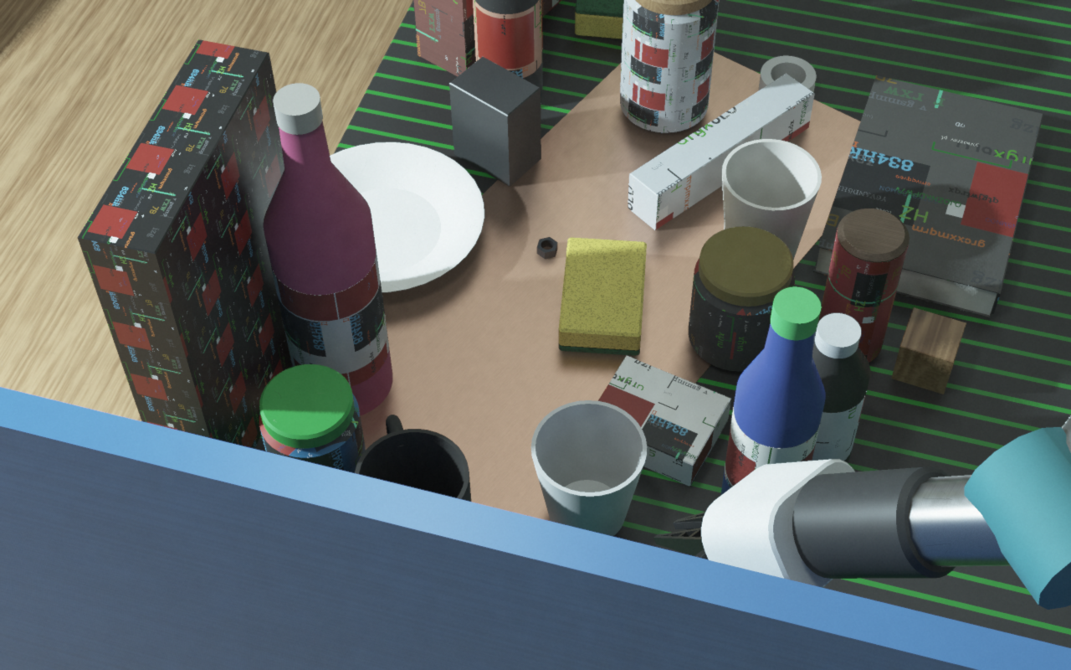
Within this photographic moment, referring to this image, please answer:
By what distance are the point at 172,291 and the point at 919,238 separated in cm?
62.3

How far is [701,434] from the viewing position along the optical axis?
1.190 metres

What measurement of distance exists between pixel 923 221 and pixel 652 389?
28.8 centimetres

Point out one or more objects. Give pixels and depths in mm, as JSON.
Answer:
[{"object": "nut", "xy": [547, 244], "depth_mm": 1345}, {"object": "block", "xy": [928, 350], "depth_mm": 1223}]

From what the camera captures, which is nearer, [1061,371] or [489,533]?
[489,533]

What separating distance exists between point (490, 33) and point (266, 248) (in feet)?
1.110

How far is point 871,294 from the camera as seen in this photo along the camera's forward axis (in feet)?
3.910

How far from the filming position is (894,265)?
1.172 metres

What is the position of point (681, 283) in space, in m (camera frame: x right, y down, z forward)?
(0.121, -0.043, 1.321)

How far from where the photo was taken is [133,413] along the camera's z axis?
6.807ft

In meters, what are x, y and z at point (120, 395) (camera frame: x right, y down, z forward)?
(-0.544, 0.080, 2.093)

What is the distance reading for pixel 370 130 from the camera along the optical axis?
1.438m

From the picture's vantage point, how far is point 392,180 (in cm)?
138.8

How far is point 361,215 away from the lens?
3.622ft

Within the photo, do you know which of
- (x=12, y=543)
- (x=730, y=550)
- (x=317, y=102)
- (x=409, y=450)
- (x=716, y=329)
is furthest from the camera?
(x=716, y=329)

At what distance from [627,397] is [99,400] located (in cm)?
108.7

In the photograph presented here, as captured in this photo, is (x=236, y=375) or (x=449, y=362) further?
(x=449, y=362)

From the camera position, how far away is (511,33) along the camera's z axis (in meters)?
1.377
